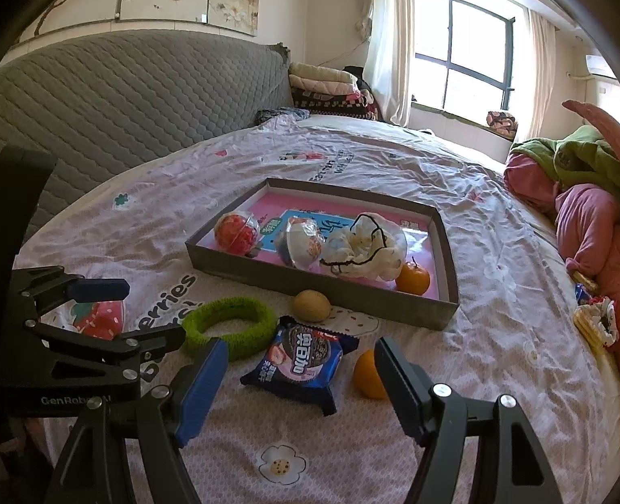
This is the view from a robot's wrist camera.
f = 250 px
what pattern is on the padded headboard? Quilted diamond stitching
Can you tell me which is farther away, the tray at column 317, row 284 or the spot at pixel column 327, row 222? The spot at pixel column 327, row 222.
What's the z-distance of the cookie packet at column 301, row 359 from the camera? 16.2 centimetres.
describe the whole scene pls It's a bright bedroom with a large window and a bed covered in a printed sheet. Several small items lie on the bed, some inside a shallow box and others in front of it. Black gripper arms show in the foreground, and folded bedding and blankets sit around the edges of the bed.
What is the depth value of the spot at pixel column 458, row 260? 31.3 centimetres.
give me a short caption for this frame Robot grippers reach over a bed holding a shallow box and several small objects.
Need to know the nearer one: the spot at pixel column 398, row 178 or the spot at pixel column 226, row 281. The spot at pixel column 226, row 281.
